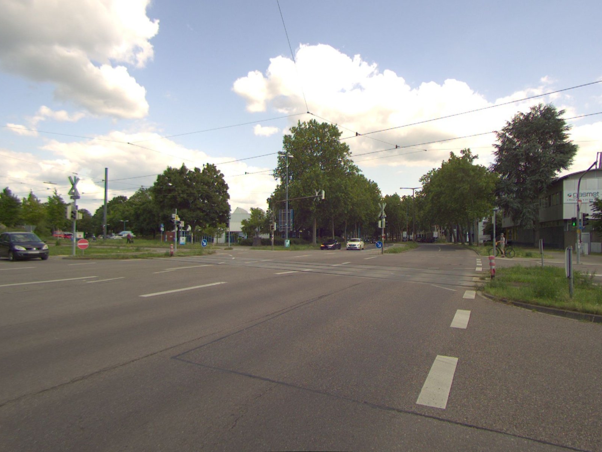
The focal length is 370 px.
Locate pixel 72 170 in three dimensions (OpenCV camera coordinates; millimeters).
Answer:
(-16791, -3901, 27716)

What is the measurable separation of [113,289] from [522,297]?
9369mm

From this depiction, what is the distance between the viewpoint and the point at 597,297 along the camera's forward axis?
7794 millimetres

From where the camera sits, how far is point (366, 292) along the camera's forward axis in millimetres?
8825

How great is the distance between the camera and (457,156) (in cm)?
4767

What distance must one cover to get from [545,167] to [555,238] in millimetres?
9986

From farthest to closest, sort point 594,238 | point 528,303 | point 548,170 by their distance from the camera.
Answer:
point 548,170
point 594,238
point 528,303

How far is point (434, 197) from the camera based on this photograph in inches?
2414

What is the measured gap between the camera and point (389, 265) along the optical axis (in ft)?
56.0

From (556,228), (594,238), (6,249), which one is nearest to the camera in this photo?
(6,249)

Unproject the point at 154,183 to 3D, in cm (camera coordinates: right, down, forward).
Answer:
(-2274, -635, 5831)

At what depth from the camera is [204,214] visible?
58289 mm

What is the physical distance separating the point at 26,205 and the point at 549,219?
68.6 metres

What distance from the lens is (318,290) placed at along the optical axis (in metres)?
9.21

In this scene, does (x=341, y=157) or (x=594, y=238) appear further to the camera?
(x=341, y=157)

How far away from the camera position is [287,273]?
12885 mm

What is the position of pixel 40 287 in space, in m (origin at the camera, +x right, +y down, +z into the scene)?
(-6.49, 1.48, 9.42)

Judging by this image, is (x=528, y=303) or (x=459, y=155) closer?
(x=528, y=303)

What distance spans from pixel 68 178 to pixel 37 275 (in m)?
15.6

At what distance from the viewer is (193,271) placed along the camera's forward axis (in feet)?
44.4

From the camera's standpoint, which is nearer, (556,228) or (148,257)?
(148,257)

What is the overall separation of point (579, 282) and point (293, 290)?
27.8 ft

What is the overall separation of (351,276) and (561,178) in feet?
149
